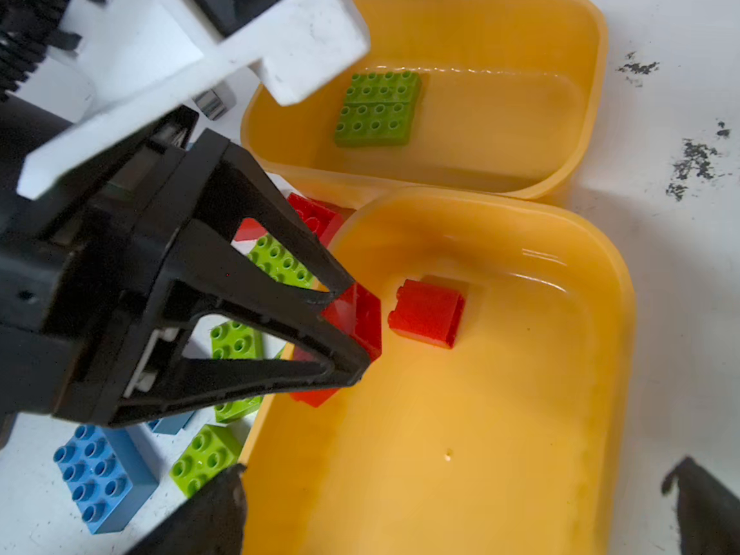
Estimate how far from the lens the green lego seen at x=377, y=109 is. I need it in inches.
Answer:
Approx. 14.1in.
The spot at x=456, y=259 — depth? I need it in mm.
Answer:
Approx. 283mm.
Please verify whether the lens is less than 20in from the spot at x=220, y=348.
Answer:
Yes.
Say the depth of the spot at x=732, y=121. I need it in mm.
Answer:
Approx. 247mm.
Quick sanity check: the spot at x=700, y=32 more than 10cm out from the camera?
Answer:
Yes.
